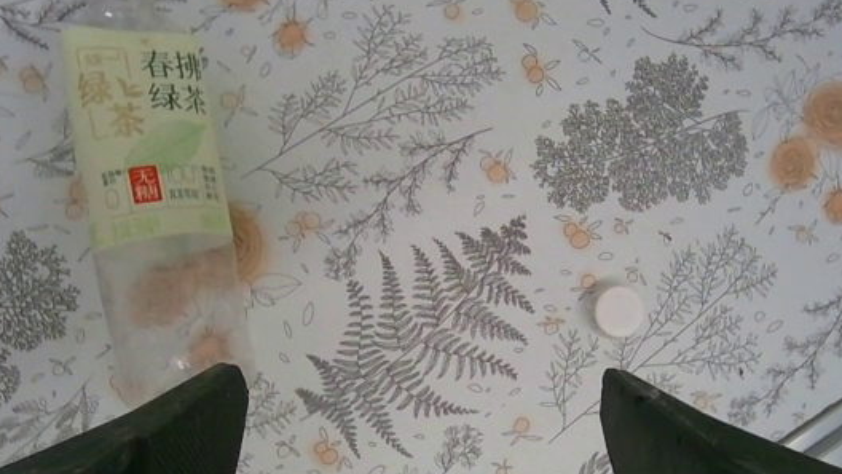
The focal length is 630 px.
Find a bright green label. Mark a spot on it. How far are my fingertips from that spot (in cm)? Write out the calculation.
Where the fingertips would meet: pixel (420, 378), depth ≈ 14.9 cm
Bright green label: pixel (145, 154), depth ≈ 27.3 cm
Forward = object depth − fingertip depth = 27.3 − 14.9 = 12.4 cm
Right of the fingertips ≈ -11.9 cm
Down from the fingertips ≈ -8.3 cm
Total distance = √(forward² + right² + down²) = √(12.4² + (-11.9)² + (-8.3)²) = 19.1 cm
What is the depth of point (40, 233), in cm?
32.0
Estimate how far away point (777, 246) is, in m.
0.37
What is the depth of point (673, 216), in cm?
36.0
